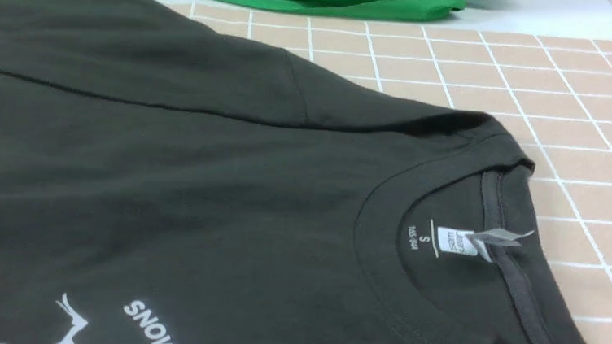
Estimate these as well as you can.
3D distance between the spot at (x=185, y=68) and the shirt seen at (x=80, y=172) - 13.6 centimeters
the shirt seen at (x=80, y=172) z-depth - 40.3 centimeters
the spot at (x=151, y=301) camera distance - 32.8 centimeters
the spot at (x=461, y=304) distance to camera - 34.7 centimeters
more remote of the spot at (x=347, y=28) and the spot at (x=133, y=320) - the spot at (x=347, y=28)
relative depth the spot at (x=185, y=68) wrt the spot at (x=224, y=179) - 10.5 centimeters
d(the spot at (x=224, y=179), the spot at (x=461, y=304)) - 14.6 centimeters
